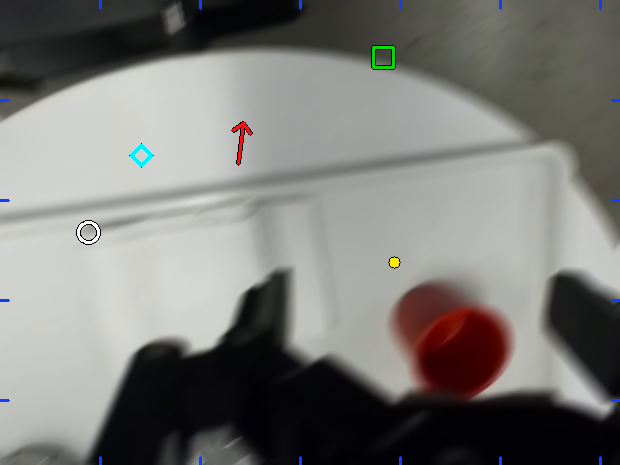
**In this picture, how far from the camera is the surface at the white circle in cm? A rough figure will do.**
about 42 centimeters

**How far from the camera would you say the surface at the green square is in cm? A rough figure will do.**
about 115 centimeters

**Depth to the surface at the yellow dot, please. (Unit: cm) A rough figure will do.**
about 47 centimeters

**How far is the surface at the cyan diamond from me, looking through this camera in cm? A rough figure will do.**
about 42 centimeters

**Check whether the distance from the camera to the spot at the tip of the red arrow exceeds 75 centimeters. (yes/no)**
no

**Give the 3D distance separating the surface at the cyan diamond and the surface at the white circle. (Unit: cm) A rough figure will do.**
about 8 centimeters

